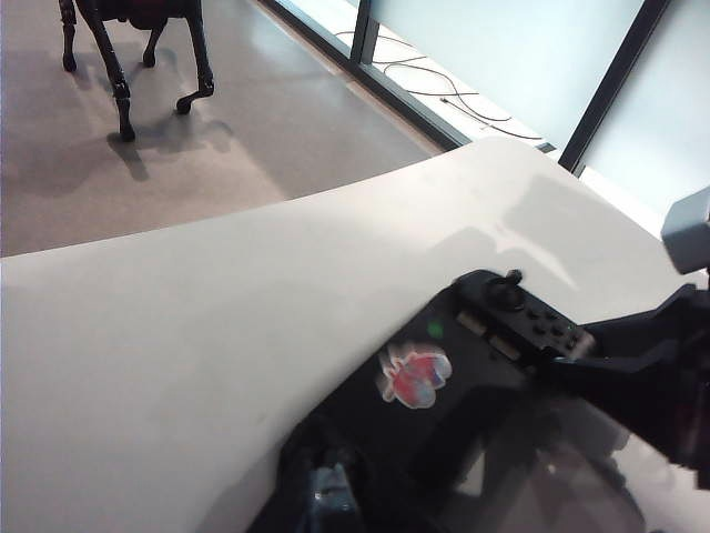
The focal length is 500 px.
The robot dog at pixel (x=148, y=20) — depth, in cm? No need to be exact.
140 cm
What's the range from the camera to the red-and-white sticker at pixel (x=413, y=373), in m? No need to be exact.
0.31 m
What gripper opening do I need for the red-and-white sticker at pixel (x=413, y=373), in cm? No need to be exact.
4 cm
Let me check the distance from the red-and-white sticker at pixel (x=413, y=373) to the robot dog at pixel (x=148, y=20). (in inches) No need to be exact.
58 in
